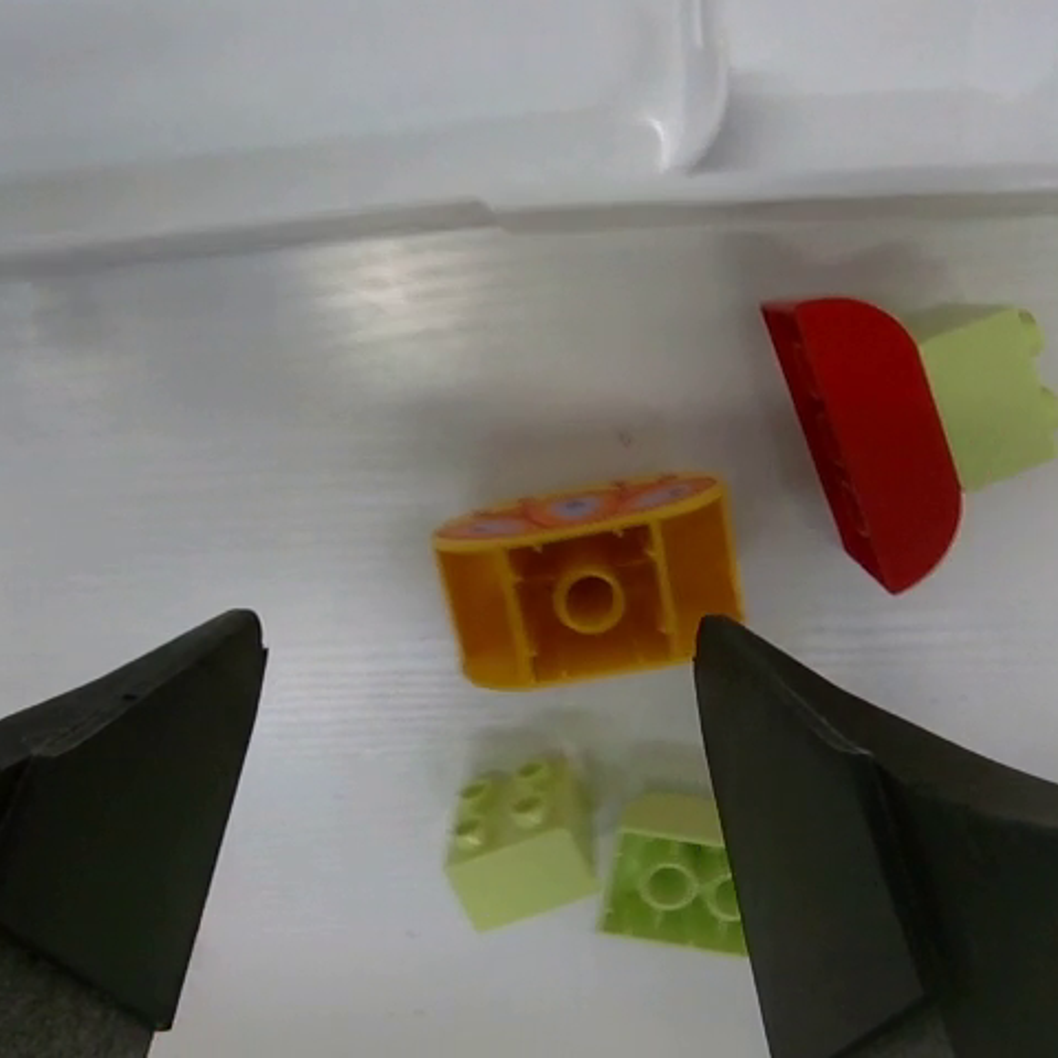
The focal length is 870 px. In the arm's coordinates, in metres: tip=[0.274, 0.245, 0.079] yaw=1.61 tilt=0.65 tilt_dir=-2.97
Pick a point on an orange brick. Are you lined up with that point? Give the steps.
Orange brick: at (589, 578)
Going straight down, the gripper lands at: (491, 592)
Gap right in the image: about 0.019 m
Gap up in the image: about 0.002 m
Image right, in the arm's axes = (cos(yaw), sin(yaw)) = (cos(1.61), sin(1.61)) = (-0.039, 0.999)
Image up, in the arm's axes = (-sin(yaw), cos(yaw)) = (-0.999, -0.039)
Move = gap right * image right + gap up * image up = 0.019 * (-0.039, 0.999) + 0.002 * (-0.999, -0.039) = (-0.003, 0.019) m
Goal = tip + move = (0.274, 0.245) + (-0.003, 0.019) = (0.271, 0.264) m
Length of the move = sqrt((-0.003)^2 + 0.019^2) = 0.019 m
Lined up (within 0.02 m)? 0.019 < 0.02, so yes
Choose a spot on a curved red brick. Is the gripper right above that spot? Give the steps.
Curved red brick: at (865, 439)
Going straight down, the gripper lands at: (491, 592)
Gap right in the image: about 0.072 m
Gap up in the image: about 0.030 m
Image right, in the arm's axes = (cos(yaw), sin(yaw)) = (cos(1.61), sin(1.61)) = (-0.039, 0.999)
Image up, in the arm's axes = (-sin(yaw), cos(yaw)) = (-0.999, -0.039)
Move = gap right * image right + gap up * image up = 0.072 * (-0.039, 0.999) + 0.030 * (-0.999, -0.039) = (-0.033, 0.071) m
Goal = tip + move = (0.274, 0.245) + (-0.033, 0.071) = (0.241, 0.316) m
Length of the move = sqrt((-0.033)^2 + 0.071^2) = 0.078 m
Lined up (within 0.02 m)? 0.078 >= 0.02, so no
